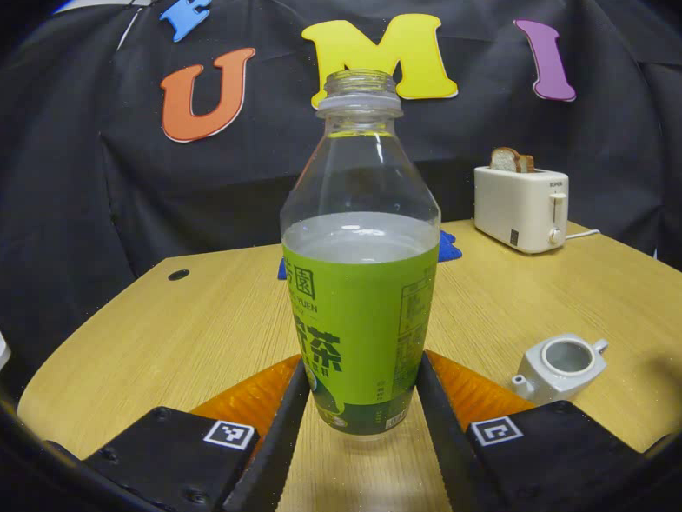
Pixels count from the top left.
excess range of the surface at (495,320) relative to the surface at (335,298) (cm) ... 18
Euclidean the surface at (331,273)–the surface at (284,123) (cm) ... 59
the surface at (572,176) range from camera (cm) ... 51
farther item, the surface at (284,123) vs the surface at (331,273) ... surface at (284,123)
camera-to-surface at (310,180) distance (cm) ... 9
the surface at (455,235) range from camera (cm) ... 54
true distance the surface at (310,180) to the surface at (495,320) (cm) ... 28
